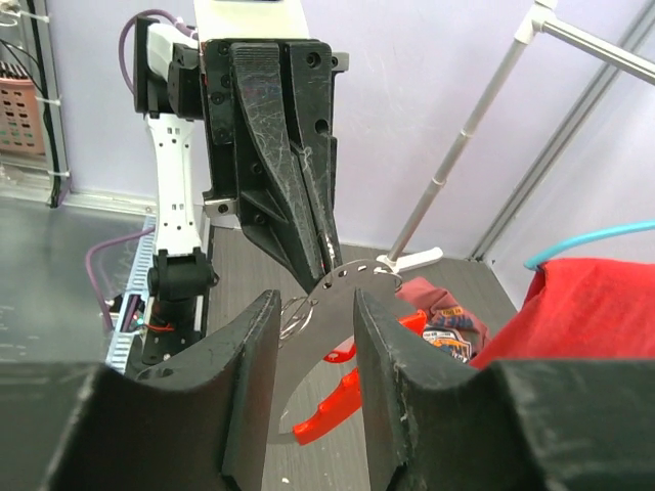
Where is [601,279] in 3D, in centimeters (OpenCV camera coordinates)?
(30.7, 3.3, 43.7)

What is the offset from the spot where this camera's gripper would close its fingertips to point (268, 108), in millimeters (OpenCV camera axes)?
(-23, -84, 39)

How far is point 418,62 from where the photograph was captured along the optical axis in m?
0.751

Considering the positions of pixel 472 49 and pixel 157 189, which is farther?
pixel 472 49

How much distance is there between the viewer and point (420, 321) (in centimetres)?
20.7

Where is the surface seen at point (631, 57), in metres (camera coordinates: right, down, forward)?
(0.367, -0.228, 0.472)

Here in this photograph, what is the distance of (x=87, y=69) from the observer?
675 millimetres

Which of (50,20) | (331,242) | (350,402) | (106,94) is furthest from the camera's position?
(106,94)

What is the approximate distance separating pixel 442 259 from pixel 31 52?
92.2 cm

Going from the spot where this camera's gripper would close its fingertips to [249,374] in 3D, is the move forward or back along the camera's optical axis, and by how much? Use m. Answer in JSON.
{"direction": "back", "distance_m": 0.066}

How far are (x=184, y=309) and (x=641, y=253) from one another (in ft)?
2.633

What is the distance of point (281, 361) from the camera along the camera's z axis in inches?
7.40

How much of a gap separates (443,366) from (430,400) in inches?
1.24

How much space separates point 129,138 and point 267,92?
686mm

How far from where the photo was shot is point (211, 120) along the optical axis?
20.3 cm

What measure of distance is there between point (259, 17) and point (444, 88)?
2.243ft

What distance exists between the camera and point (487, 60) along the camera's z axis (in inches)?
30.09

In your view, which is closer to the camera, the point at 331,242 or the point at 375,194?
the point at 331,242

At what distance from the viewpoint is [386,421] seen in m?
0.072

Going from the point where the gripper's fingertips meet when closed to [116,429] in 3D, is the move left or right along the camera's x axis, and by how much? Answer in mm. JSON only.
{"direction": "left", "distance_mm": 17}

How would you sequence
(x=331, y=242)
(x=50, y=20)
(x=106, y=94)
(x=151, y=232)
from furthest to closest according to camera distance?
(x=151, y=232), (x=106, y=94), (x=50, y=20), (x=331, y=242)

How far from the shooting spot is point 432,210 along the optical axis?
0.995 metres

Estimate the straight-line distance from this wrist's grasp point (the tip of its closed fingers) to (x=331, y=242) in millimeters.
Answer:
41

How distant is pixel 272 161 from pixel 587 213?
2.825ft

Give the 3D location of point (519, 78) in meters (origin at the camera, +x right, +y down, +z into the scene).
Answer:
(0.395, -0.344, 0.797)

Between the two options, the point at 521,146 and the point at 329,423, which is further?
the point at 521,146

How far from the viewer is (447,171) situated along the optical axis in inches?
28.42
